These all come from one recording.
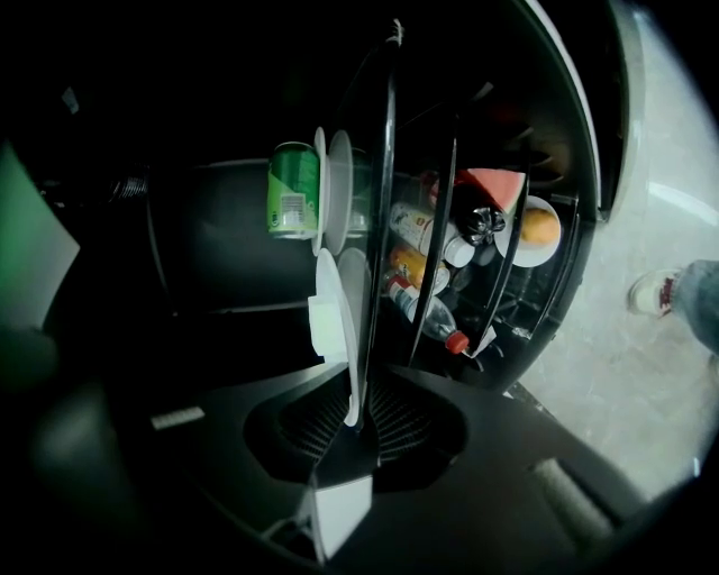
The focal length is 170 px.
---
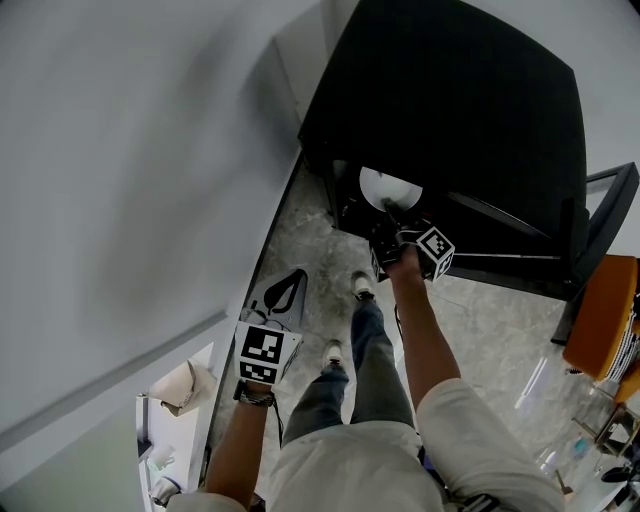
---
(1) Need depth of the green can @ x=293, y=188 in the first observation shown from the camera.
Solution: 6.5 inches
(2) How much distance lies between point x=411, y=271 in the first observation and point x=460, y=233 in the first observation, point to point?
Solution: 4.5 inches
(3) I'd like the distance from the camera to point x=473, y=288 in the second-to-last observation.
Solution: 10.3 inches
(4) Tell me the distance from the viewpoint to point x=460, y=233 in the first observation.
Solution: 7.6 inches
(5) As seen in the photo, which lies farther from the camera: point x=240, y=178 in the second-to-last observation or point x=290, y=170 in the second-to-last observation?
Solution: point x=240, y=178 in the second-to-last observation
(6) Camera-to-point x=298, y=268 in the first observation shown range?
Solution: 12.6 inches
